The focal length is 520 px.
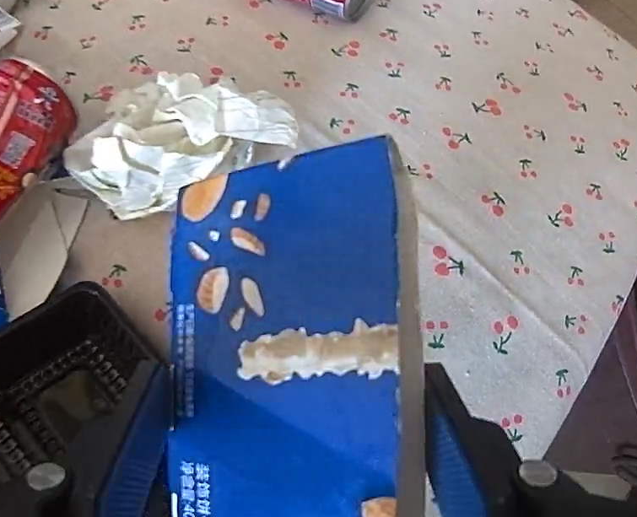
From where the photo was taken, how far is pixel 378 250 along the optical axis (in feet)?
0.328

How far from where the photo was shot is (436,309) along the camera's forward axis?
225 millimetres

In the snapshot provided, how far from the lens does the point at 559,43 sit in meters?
0.314

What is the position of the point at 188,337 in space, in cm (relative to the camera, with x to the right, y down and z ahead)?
(-2.9, 1.8, 11.4)

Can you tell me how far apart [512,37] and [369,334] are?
29.5 cm

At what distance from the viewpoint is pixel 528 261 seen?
0.787 feet

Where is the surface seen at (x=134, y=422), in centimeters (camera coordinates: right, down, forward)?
(-3.4, 3.1, 9.0)

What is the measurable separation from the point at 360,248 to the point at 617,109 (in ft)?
0.939

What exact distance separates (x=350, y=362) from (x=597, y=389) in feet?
0.924

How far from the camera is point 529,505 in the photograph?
0.232ft

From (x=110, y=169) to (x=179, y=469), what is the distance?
0.136 metres

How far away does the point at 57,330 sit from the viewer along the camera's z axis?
0.182 meters

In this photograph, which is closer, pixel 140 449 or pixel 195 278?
pixel 140 449

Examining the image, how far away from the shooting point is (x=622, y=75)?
31.0 centimetres

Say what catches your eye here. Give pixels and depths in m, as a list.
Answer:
- counter (523, 153): 0.267 m

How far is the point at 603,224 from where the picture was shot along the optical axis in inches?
10.03

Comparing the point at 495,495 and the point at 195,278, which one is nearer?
the point at 495,495

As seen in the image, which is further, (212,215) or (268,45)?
(268,45)
